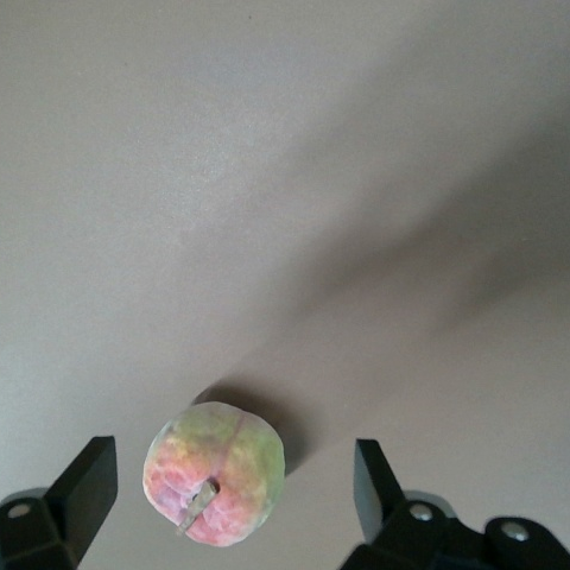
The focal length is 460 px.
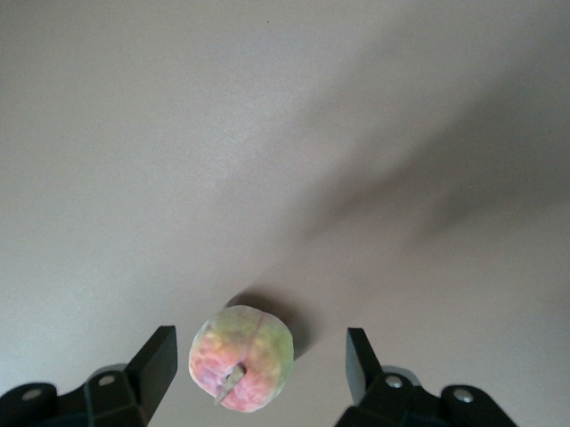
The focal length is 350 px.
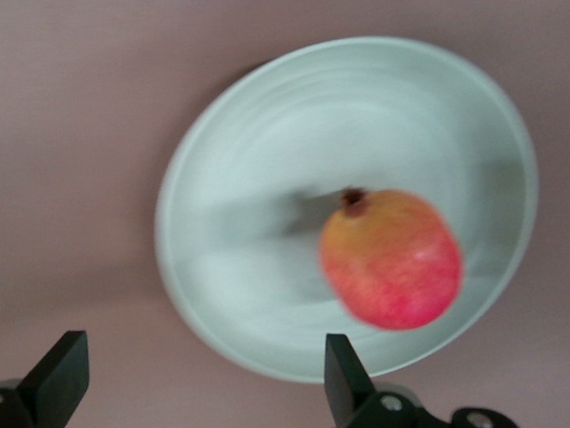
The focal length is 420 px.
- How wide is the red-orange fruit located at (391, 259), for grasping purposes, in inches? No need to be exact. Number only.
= 3
